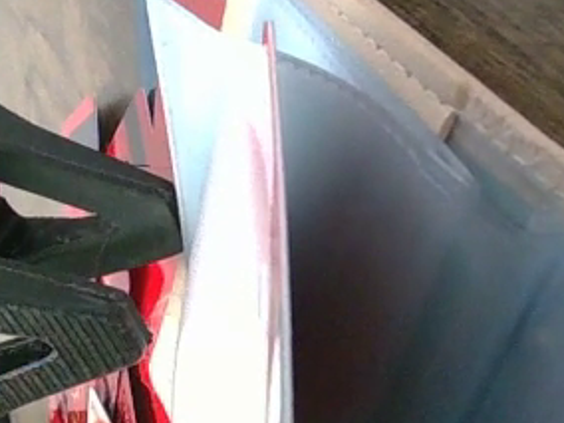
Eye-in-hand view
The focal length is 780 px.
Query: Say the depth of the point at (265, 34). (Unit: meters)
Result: 0.115 m
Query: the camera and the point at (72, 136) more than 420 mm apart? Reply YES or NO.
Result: NO
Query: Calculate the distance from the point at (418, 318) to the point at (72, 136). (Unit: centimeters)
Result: 20.3 cm
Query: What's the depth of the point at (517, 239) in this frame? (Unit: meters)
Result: 0.072 m
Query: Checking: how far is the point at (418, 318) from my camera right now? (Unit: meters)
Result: 0.085 m
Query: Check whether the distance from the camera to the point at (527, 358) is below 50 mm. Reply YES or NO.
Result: NO
